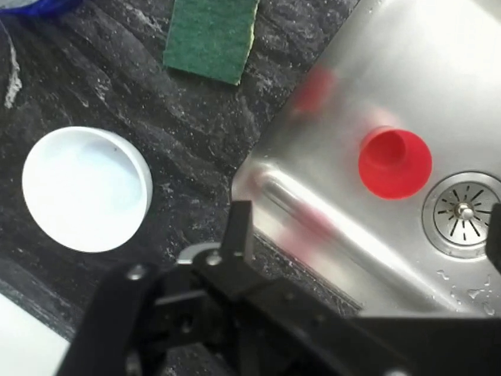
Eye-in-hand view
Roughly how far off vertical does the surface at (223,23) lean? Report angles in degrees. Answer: 88
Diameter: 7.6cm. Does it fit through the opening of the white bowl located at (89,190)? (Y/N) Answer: Y.
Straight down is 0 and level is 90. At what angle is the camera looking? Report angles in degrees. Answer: 20
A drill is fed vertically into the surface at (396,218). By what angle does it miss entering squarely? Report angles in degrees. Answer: 14
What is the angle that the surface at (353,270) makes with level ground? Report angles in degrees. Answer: 34
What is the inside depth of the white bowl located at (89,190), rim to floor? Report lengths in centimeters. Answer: 4.7
